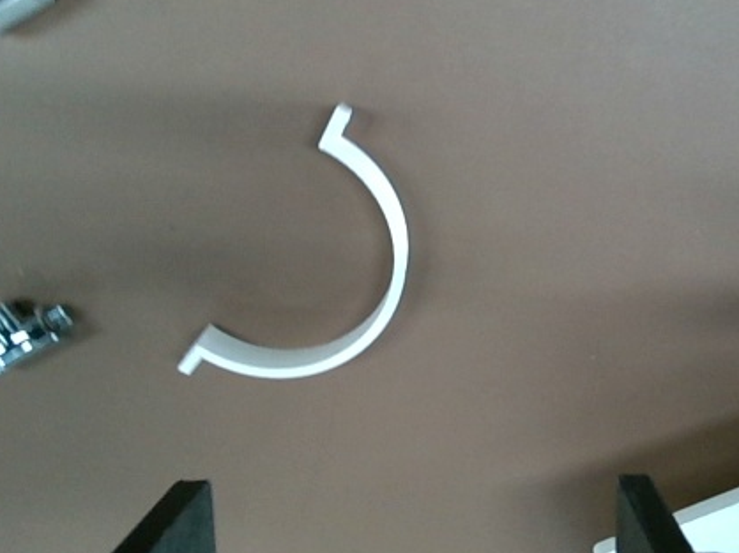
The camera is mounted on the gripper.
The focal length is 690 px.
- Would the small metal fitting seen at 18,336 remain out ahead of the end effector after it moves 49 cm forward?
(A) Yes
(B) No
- B
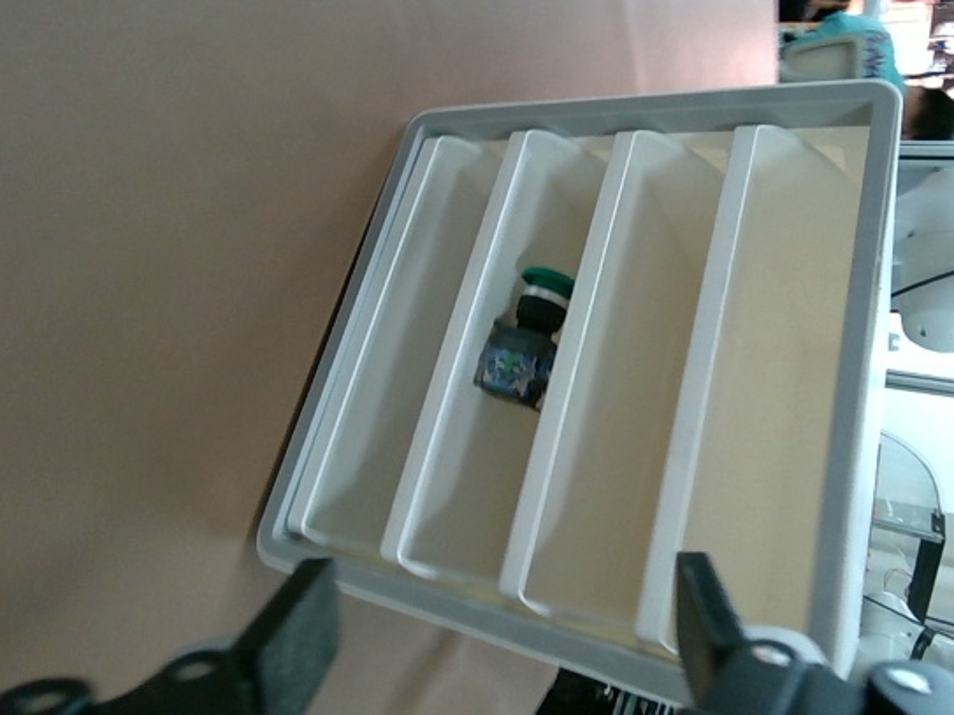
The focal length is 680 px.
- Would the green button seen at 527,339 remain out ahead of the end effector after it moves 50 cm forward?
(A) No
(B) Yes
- A
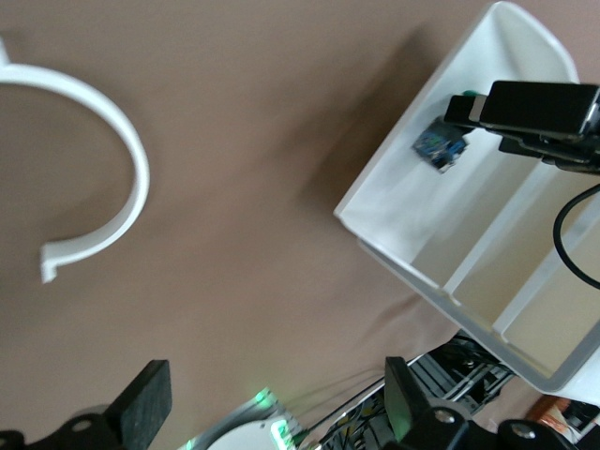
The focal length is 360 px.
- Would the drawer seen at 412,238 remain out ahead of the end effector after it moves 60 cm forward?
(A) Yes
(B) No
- B
